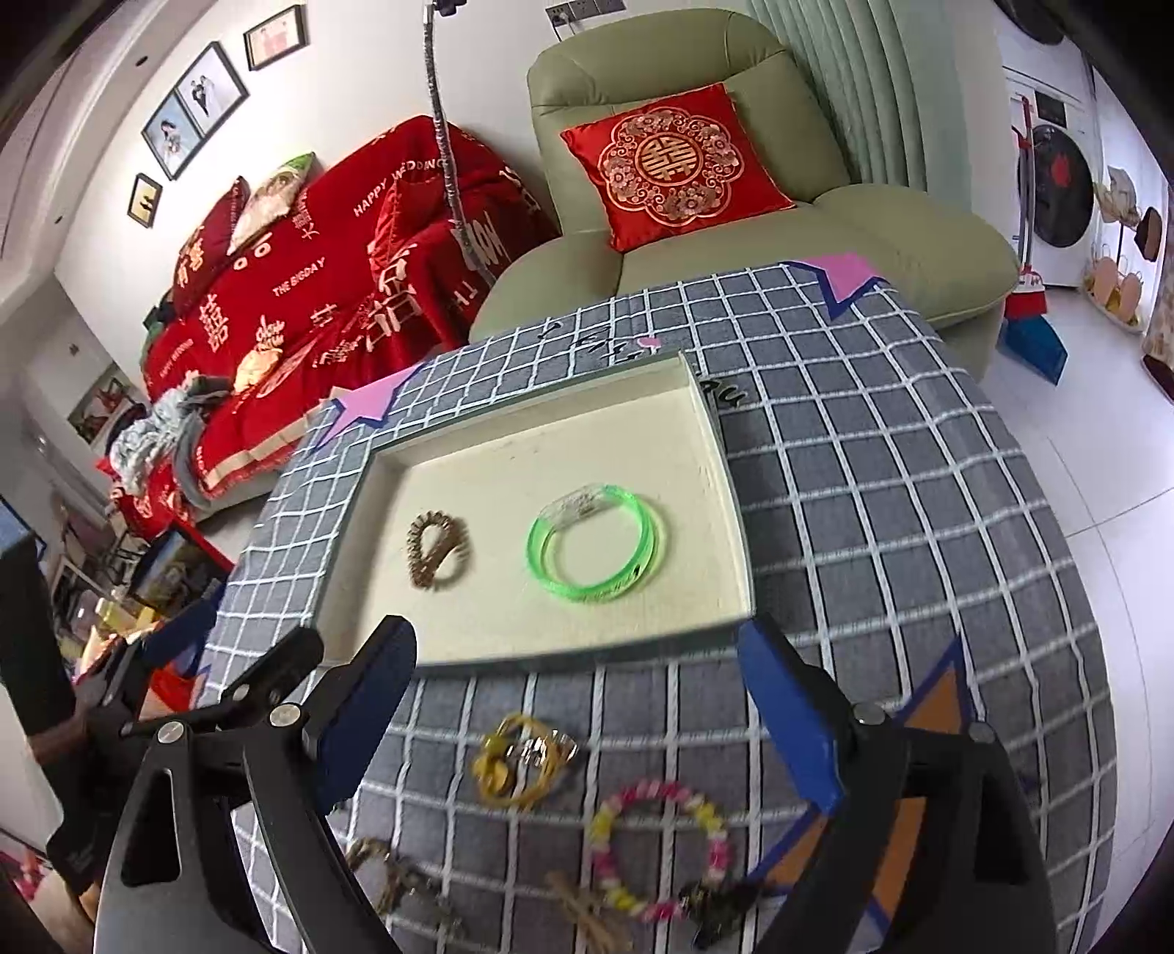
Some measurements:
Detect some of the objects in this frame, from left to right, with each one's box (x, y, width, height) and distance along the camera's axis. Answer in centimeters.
red sofa cover: [115, 116, 441, 422]; 131.3 cm
white shallow box: [315, 354, 439, 315]; 32.1 cm
brown coiled hair tie: [407, 511, 62, 78]; 29.6 cm
yellow hair tie: [472, 713, 106, 96]; 21.4 cm
green bracelet: [527, 484, 130, 118]; 29.1 cm
red cushion: [561, 84, 234, 168]; 72.6 cm
colorful beaded bracelet: [588, 780, 143, 143]; 16.0 cm

